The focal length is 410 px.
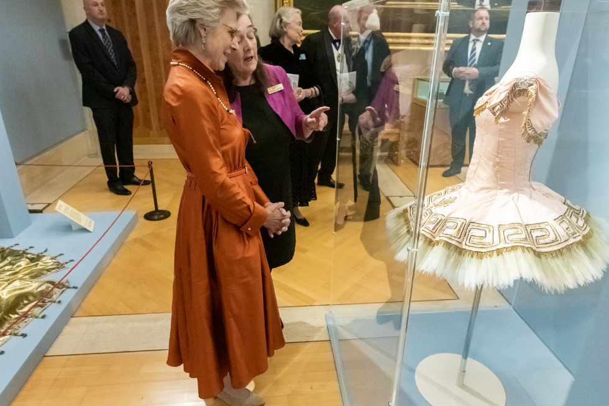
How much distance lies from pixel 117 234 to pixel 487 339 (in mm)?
2699

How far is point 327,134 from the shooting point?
3445 millimetres

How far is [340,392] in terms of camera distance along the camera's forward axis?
1.99m

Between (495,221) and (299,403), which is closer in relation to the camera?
(495,221)

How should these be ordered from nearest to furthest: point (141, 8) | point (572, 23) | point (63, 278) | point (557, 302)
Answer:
point (572, 23) < point (557, 302) < point (63, 278) < point (141, 8)

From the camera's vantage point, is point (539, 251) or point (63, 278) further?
point (63, 278)

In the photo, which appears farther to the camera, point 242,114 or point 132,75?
point 132,75

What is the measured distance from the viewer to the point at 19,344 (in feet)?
6.77

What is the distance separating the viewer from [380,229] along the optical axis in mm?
1572

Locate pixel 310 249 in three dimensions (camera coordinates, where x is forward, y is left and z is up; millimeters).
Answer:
(3223, -43, -366)

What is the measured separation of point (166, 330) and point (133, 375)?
350 mm

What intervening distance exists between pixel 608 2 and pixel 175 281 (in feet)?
5.50

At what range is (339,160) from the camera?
7.16 ft

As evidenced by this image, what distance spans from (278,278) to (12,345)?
61.9 inches

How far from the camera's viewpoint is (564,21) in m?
1.31

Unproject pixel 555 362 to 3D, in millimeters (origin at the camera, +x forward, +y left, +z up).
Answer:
(1939, -1153, -734)

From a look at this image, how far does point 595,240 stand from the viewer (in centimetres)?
138

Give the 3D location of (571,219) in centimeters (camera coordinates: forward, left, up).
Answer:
(145, -92, -6)

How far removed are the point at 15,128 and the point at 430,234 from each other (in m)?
4.35

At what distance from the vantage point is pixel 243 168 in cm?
152

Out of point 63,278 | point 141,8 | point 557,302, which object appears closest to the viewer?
point 557,302

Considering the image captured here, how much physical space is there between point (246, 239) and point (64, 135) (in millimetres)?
4515

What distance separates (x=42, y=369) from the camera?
205 cm
